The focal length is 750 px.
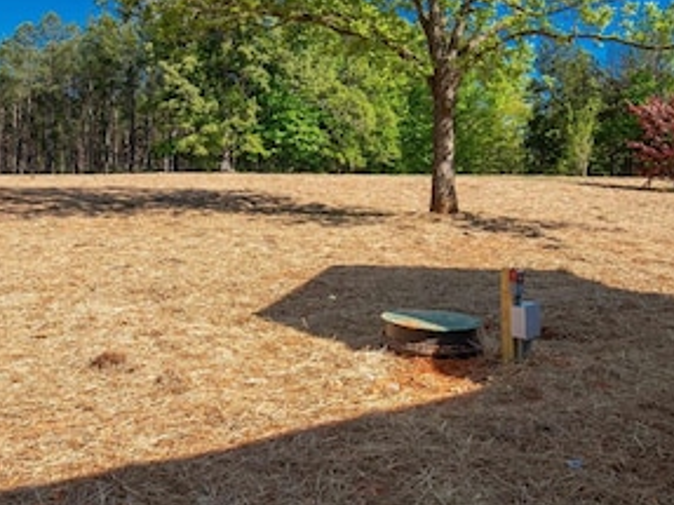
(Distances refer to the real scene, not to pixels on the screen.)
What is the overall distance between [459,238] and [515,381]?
17.6 feet

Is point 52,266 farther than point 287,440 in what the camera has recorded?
Yes

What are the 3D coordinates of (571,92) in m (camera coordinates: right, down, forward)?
(12.84, -8.76, 39.65)

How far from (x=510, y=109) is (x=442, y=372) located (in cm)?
3459

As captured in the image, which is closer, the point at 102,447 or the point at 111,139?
the point at 102,447

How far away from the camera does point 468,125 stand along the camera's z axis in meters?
37.6

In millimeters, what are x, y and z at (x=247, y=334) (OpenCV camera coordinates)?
(-679, 610, 5845)

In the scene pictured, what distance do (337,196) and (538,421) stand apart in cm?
1057

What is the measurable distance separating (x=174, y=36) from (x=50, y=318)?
676 centimetres

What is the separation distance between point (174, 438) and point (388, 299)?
3.24 meters

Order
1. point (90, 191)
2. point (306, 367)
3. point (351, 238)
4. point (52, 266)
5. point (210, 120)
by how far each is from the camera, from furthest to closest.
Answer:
1. point (210, 120)
2. point (90, 191)
3. point (351, 238)
4. point (52, 266)
5. point (306, 367)

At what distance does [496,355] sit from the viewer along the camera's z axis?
17.2 feet

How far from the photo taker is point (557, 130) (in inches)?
1560

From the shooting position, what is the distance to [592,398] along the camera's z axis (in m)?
4.32

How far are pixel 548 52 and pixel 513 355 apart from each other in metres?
34.2

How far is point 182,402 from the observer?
4.46 m

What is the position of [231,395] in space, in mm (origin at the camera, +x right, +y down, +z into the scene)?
(-624, 834, 4579)

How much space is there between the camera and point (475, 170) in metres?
39.4

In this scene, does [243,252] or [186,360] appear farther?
[243,252]

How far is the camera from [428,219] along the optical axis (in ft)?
36.6

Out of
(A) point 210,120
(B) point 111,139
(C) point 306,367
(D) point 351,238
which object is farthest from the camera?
(B) point 111,139

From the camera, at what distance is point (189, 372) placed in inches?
197

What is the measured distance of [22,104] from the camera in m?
55.6
